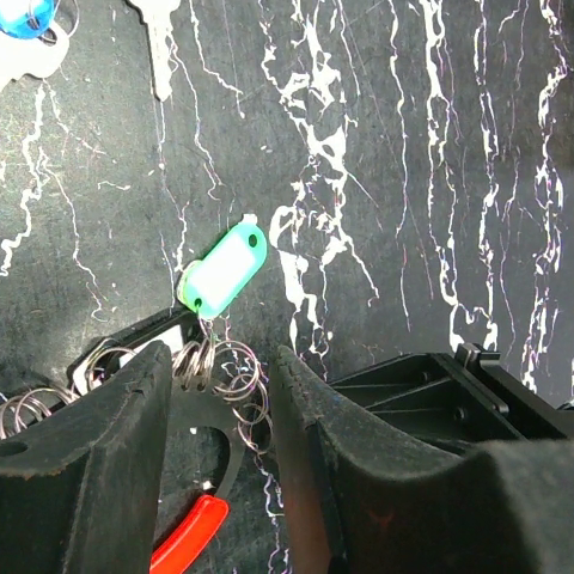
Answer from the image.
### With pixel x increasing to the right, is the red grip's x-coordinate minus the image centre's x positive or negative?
Negative.

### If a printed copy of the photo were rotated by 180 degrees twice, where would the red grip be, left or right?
Left.

